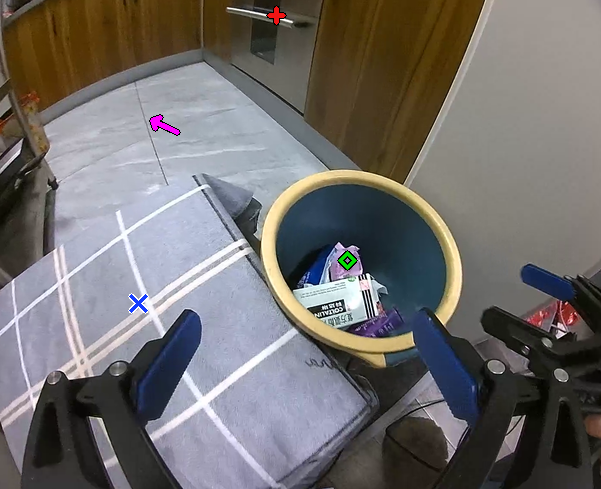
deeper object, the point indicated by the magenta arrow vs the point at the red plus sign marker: point indicated by the magenta arrow
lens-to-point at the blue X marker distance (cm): 26.4
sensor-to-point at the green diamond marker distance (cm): 40.5
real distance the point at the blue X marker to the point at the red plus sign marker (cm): 83.9
